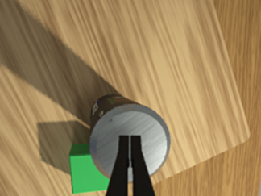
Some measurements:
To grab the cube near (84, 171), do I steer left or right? Left, I think.
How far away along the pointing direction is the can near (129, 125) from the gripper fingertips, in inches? Estimated 0.6 inches.
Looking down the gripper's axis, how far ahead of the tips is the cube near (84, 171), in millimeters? 57 millimeters.
